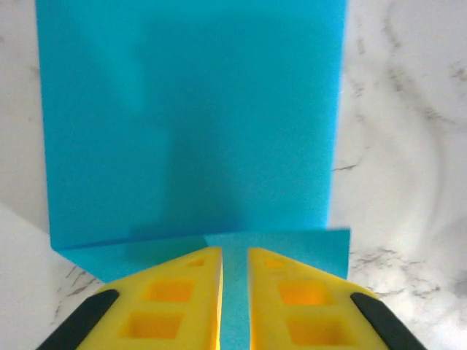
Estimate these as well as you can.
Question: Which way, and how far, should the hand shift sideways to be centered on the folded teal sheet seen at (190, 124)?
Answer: Left: 15 mm

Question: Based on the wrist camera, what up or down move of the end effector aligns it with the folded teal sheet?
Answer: Up: 42 mm

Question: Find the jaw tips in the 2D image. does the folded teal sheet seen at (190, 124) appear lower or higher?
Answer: Higher

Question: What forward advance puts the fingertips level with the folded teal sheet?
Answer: 18 mm

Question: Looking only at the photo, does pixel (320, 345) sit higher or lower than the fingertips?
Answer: Lower

